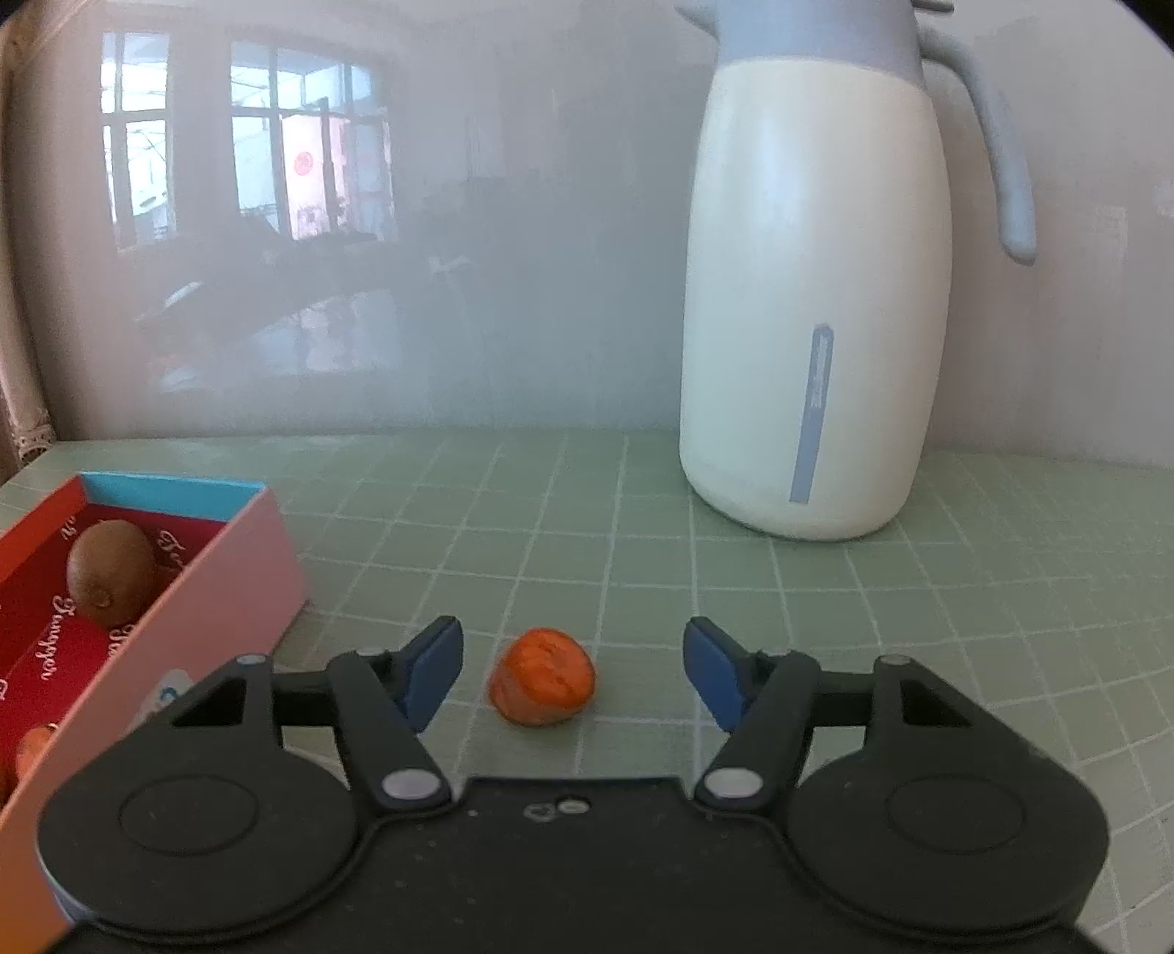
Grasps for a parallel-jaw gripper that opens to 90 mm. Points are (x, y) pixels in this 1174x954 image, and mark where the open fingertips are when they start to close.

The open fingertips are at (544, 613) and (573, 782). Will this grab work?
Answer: Yes

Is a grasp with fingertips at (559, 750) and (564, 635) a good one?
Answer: Yes

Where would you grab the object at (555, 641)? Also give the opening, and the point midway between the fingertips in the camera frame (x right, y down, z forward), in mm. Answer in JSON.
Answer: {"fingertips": [[462, 723], [624, 654]], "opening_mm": 59, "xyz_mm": [-10, 61, 170]}

